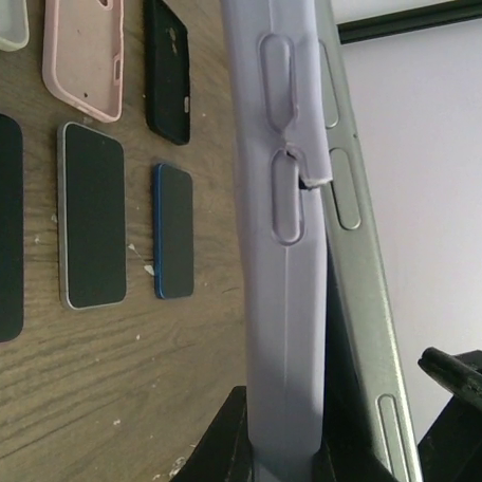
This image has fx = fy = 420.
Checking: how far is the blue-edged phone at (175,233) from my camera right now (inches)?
18.3

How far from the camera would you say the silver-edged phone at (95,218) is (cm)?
34.4

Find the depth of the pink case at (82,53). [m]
0.344

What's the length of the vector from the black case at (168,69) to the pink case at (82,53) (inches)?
5.4

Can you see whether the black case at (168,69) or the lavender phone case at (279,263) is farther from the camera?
black case

